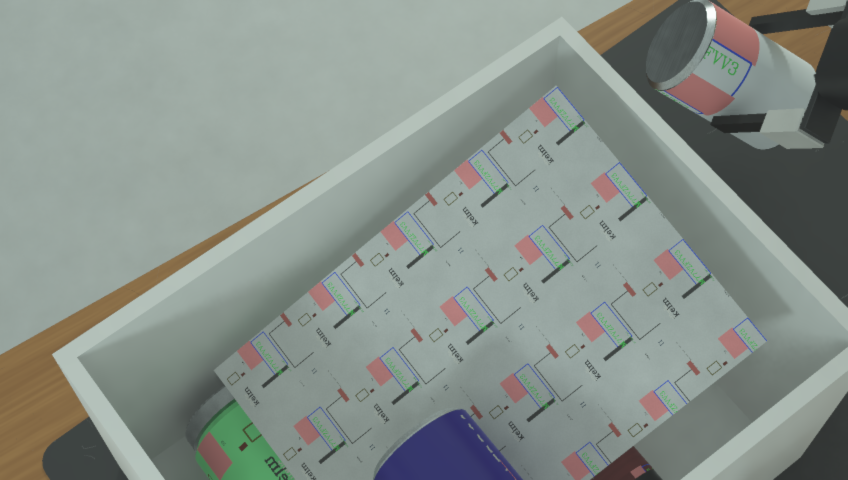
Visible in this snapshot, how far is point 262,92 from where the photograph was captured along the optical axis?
7.251 feet

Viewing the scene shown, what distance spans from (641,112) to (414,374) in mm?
226

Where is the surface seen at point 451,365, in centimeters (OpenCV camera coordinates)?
(1.8, 8.2, 97.0)

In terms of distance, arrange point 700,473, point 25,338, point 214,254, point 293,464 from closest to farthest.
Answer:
point 700,473 → point 214,254 → point 293,464 → point 25,338

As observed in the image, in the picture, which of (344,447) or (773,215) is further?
(773,215)

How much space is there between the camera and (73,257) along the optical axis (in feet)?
6.859

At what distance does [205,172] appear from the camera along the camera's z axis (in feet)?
7.055

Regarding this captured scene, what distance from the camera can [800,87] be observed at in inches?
42.92

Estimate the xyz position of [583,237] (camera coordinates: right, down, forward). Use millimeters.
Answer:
(102, -2, 956)

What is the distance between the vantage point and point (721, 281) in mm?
1010

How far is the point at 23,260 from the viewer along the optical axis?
6.853 feet

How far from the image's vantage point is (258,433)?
1013mm

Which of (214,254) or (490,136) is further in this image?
(490,136)

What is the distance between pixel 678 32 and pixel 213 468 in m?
0.456

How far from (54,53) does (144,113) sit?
7.02 inches

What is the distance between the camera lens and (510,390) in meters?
0.962

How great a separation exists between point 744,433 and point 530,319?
0.160 metres

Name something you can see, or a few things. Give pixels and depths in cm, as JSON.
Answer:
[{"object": "can", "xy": [725, 67], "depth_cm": 106.2}]
